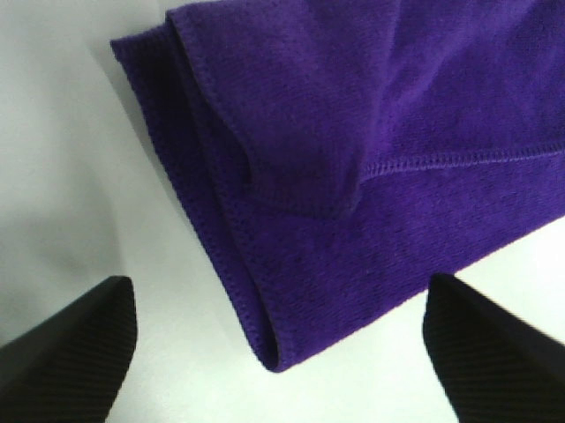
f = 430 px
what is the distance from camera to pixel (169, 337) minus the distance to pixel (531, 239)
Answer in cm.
Approx. -5.7 centimeters.
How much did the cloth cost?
I can't tell from the photo.
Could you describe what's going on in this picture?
A piece of deep purple fabric lies partly folded over itself on a plain, pale surface. Dark, blurry shapes poke in at the lower left and lower right, and they are probably the gripper's fingers.
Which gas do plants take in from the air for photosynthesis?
Carbon dioxide
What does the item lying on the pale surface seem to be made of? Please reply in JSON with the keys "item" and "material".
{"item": "purple cloth", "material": "soft fabric"}
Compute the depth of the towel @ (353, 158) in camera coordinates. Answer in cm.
Approx. 14.8 centimeters.
